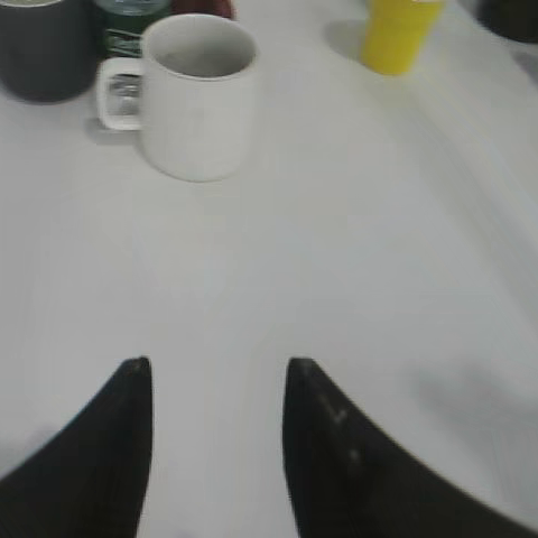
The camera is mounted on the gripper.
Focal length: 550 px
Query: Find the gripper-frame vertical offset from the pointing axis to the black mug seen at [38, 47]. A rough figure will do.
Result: Up: 6 cm.
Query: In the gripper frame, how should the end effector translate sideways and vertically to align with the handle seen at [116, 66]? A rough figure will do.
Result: Left: 6 cm / up: 5 cm.
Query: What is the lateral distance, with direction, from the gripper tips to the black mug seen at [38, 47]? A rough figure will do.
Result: Left: 13 cm.
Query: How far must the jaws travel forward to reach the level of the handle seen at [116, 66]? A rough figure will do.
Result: 30 cm.
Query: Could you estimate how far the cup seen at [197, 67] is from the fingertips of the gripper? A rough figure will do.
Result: 35 cm.
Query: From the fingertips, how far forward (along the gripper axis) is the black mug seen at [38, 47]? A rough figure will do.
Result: 34 cm.
